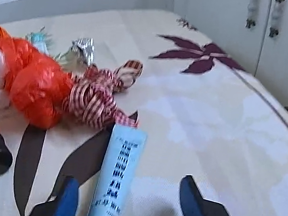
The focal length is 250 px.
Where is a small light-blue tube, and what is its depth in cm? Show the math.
Pixel: (119, 175)
Edge pixels: (97, 180), (129, 190)
Size in the image = √((129 − 97)² + (190 − 180)²) = 34 px
True size ≈ 1.7 cm
Depth = focal length × true size ÷ size in the image = 250 × 1.7 ÷ 34 = 12.5 cm
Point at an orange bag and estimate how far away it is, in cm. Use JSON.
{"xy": [37, 89], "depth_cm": 15.7}
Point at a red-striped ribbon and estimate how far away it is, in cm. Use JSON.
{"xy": [97, 97], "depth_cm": 16.4}
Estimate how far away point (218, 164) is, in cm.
15.1
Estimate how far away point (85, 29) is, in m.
0.360
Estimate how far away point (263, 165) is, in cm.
14.7
